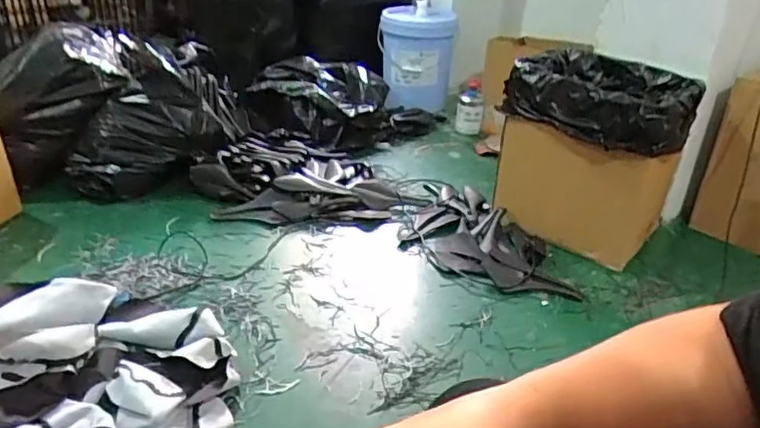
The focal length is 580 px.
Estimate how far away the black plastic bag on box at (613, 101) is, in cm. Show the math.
Edges: (509, 72), (691, 126)
Physical span ≈ 47.8 cm
Span in the image = √((691 - 509)² + (126 - 72)²) = 190 px
Depth = focal length · physical span / span in the image = 580 · 47.8 / 190 = 145.9 cm
